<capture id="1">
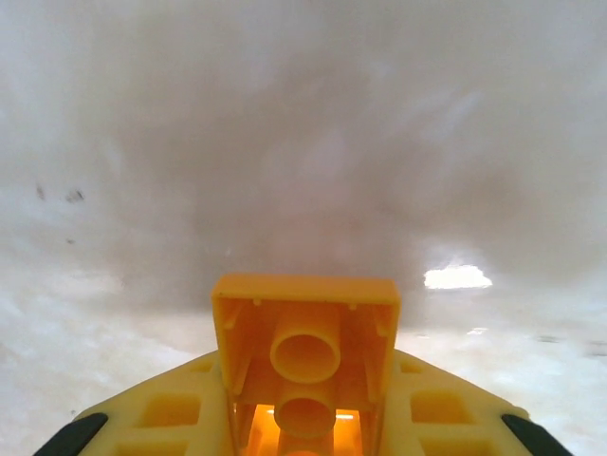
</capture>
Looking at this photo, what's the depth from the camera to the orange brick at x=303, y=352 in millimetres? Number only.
70
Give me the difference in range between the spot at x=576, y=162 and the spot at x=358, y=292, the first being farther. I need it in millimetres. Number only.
25
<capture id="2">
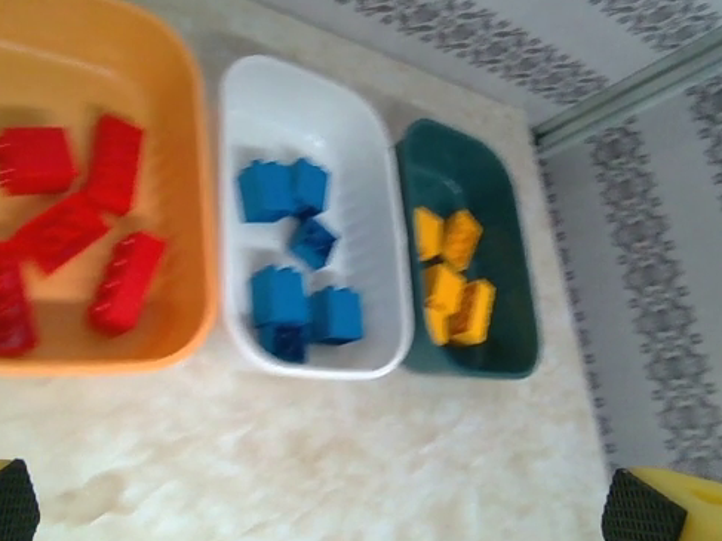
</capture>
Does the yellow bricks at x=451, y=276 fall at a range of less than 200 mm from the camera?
No.
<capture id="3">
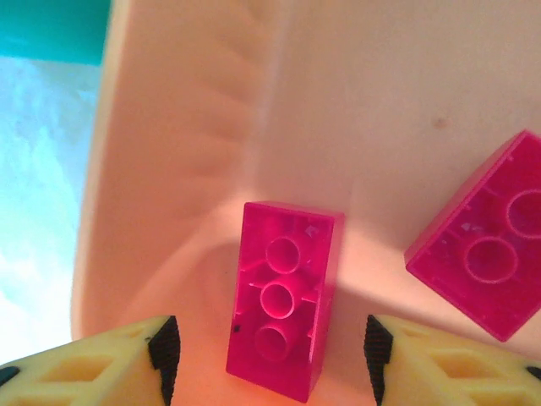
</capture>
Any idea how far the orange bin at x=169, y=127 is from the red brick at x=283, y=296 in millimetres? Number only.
68
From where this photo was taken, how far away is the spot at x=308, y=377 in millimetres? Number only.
113
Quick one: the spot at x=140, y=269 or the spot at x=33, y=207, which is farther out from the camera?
spot at x=33, y=207
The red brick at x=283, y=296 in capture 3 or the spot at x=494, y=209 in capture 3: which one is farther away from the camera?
red brick at x=283, y=296 in capture 3
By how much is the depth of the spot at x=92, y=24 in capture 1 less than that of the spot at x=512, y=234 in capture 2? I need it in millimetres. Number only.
523
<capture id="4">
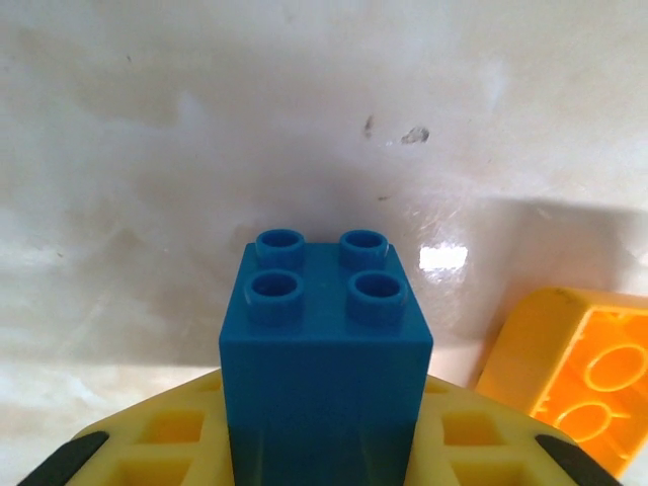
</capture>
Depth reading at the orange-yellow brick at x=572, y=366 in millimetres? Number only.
82
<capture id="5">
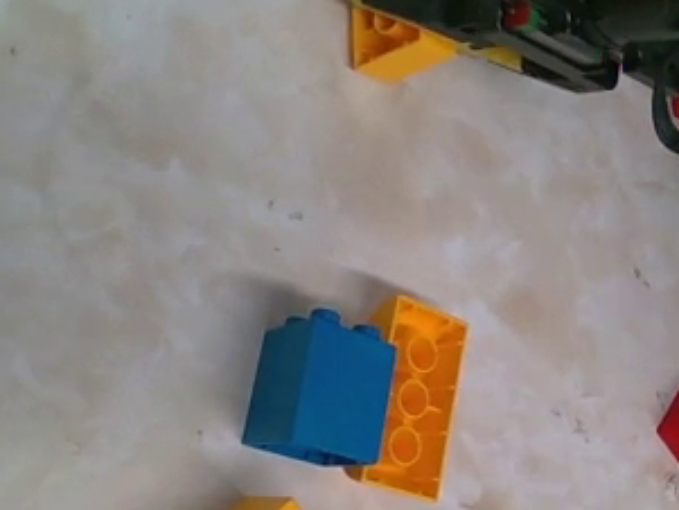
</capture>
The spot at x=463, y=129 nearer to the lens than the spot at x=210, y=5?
No.
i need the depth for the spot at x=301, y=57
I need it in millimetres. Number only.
321
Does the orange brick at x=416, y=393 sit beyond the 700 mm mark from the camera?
No.
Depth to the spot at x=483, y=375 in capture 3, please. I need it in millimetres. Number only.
66
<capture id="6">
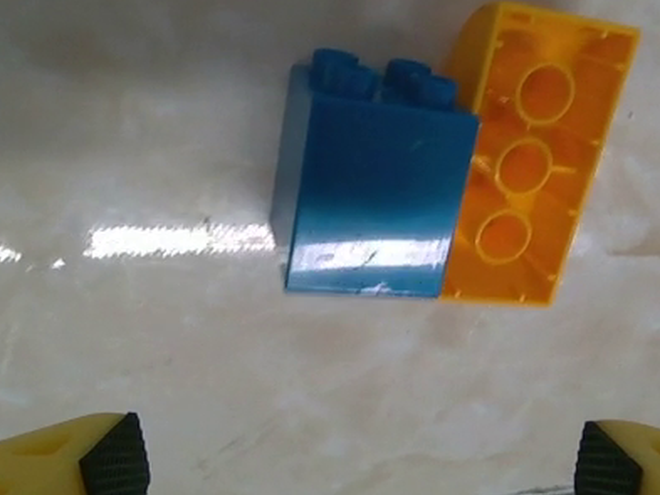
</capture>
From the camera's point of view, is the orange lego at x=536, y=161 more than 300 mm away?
No.
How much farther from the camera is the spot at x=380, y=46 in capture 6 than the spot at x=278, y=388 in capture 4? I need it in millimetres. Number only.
81
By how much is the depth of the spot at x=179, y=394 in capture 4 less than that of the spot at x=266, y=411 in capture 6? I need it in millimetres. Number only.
103
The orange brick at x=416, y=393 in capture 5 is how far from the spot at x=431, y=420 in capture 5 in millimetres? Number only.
11
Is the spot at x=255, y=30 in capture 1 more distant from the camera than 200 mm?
No.
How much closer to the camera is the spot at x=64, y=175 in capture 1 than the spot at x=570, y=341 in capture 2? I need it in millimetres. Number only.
637
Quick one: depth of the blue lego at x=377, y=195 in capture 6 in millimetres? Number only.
122
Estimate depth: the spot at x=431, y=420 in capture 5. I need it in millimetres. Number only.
294
